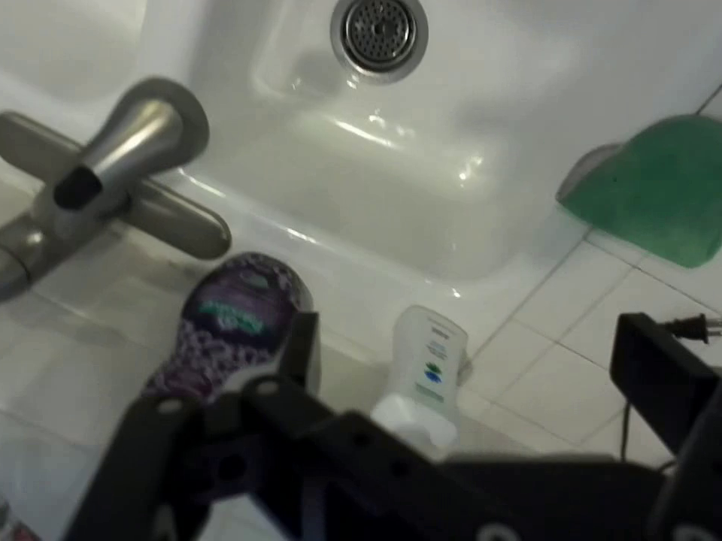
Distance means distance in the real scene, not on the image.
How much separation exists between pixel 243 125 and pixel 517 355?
15.34 inches

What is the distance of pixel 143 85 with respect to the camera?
1.031ft

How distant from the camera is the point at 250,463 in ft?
0.38

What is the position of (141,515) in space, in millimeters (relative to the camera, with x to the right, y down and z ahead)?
(-32, 36, 81)

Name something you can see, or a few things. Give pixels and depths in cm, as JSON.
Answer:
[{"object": "purple bottle", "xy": [232, 315], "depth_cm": 48.2}, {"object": "white bottle", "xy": [435, 360], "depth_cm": 51.2}]

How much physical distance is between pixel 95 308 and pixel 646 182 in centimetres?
50.6

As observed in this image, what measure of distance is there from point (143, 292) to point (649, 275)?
0.49 m

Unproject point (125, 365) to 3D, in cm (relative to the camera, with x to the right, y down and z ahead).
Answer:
(-21.5, 8.7, 50.7)

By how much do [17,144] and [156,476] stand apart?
1.925 feet

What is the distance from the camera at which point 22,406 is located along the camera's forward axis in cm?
44.6

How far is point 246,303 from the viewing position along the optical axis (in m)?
0.50

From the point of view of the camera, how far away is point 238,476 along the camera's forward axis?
11.5 centimetres

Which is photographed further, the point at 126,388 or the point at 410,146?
the point at 410,146

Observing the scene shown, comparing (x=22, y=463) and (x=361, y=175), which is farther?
(x=361, y=175)

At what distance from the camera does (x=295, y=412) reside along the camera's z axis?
0.11 meters

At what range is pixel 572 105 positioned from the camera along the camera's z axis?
57.1 centimetres

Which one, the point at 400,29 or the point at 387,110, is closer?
the point at 400,29

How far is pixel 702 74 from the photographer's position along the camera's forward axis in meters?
0.40
